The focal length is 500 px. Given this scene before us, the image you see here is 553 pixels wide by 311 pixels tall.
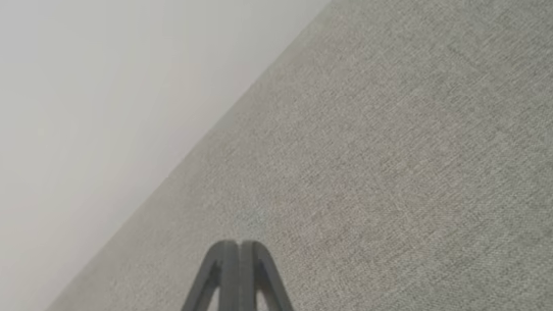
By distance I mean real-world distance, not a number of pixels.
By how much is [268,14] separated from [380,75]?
0.913ft

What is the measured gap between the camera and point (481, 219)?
18.6cm

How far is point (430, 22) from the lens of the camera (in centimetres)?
27.0

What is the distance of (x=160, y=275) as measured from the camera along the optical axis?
34.5 cm

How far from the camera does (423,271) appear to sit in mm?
191

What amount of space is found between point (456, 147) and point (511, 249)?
51mm

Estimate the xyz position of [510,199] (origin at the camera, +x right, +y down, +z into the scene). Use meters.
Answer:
(0.081, 0.015, 0.182)

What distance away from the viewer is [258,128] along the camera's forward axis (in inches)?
13.87

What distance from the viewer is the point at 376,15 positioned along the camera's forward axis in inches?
12.49

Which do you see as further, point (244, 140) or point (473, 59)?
point (244, 140)

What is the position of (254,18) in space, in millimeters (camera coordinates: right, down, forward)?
(-23, -140, 524)

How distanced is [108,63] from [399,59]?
33.2cm

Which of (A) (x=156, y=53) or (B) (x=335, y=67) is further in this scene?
(A) (x=156, y=53)

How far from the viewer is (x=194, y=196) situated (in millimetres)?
376

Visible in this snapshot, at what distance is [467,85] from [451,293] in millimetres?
93

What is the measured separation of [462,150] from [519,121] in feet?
0.075

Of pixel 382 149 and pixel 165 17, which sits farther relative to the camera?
pixel 165 17

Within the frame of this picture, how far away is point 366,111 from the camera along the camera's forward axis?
0.266 m

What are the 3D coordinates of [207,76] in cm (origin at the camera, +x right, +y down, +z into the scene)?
(-7.4, -8.3, 53.8)

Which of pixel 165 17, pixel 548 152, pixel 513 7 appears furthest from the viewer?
pixel 165 17

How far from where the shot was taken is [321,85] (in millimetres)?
320

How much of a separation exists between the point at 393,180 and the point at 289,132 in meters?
0.103

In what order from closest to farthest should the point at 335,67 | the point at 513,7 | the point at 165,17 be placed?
the point at 513,7 < the point at 335,67 < the point at 165,17
